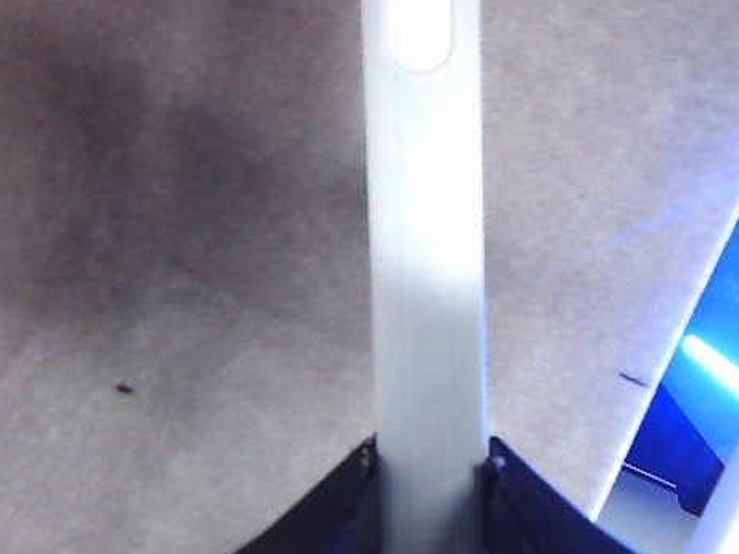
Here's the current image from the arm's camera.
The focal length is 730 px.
Input: How far would I have to move to get from point (227, 253) to point (627, 274) in a straight line?
a. 20.2 cm
b. 7.4 cm
c. 12.2 cm
d. 33.3 cm
Output: c
Input: How far would I have to move to get from point (355, 326) to point (514, 372) in a straight line?
a. 5.2 cm
b. 2.9 cm
Output: a
Input: How far would I have to move to get from point (633, 347) to point (689, 100) in a straight line?
a. 10.6 cm
b. 7.4 cm
c. 5.2 cm
Output: b
Input: How far away does point (627, 274) sit from the point where this was shot?
a. 43.6 cm
b. 30.7 cm
c. 21.6 cm
Output: c
Input: Is point (633, 347) further back in the scene than point (409, 134)?
a. No
b. Yes
Output: b
Input: does point (355, 326) sit further than 50 cm away from the lens
a. Yes
b. No
Output: b
